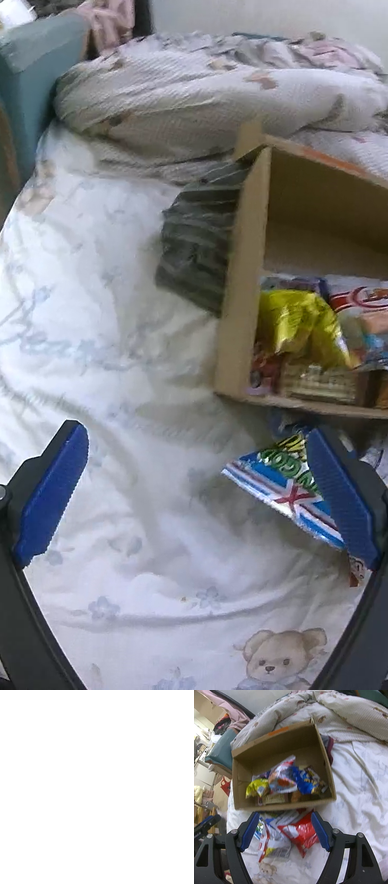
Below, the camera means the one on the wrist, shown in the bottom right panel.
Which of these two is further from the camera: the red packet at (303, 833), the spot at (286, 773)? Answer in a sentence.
That's the spot at (286, 773).
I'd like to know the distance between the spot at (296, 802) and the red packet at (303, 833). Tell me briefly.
Roughly 8.8 cm.
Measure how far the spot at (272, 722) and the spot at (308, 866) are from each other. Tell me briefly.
Somewhere around 60.5 cm.
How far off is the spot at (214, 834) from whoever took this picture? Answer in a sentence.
I'd estimate 97.0 cm.
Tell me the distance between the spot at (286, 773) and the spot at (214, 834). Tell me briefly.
About 164.8 cm.
